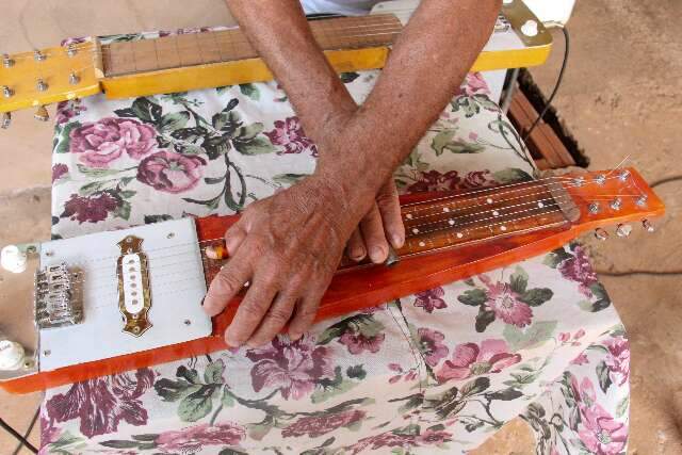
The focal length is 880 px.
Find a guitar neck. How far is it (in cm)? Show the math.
Location: (240, 46)
Opposite edges: (103, 61), (402, 27)
Span in the image = √((402 − 103)² + (61 − 27)²) = 301 px
True span ≈ 44.7 cm
Depth = focal length × true span / span in the image = 880 × 44.7 / 301 = 130.7 cm
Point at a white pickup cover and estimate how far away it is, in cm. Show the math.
Location: (103, 293)
Opposite edges: (39, 342), (199, 255)
Span in the image = √((199 − 39)² + (342 − 255)²) = 182 px
True span ≈ 20.8 cm
Depth = focal length × true span / span in the image = 880 × 20.8 / 182 = 100.6 cm
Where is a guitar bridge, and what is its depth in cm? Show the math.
Location: (58, 297)
Opposite edges: (58, 264), (58, 326)
Span in the image = 326 − 264 = 62 px
True span ≈ 6.9 cm
Depth = focal length × true span / span in the image = 880 × 6.9 / 62 = 97.9 cm
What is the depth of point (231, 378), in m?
1.004
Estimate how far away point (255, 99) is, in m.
1.290
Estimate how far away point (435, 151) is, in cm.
123.7
